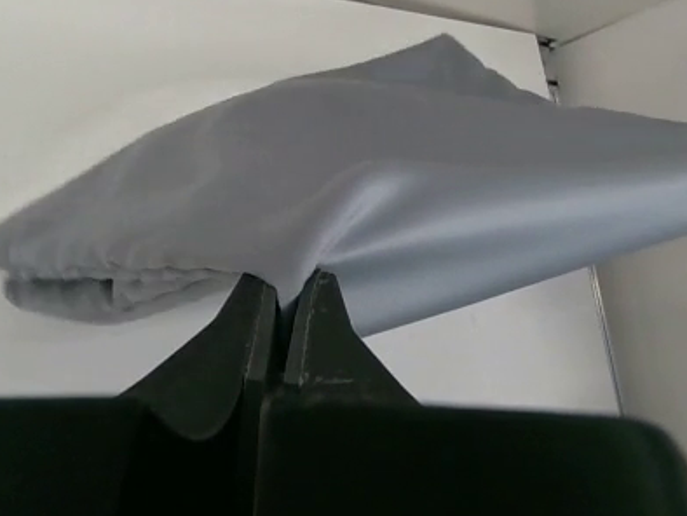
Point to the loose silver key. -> not in frame
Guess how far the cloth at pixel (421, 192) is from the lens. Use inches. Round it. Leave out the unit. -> 8
